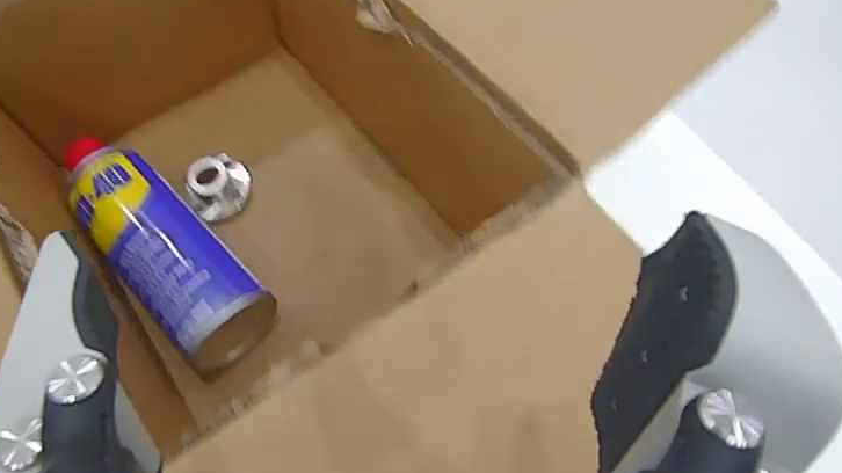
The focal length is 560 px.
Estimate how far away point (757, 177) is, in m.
1.130
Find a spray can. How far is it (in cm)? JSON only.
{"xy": [167, 263], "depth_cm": 33.9}
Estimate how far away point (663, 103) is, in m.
0.243
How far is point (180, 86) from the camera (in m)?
0.460
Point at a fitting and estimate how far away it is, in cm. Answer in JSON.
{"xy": [217, 189], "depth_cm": 41.3}
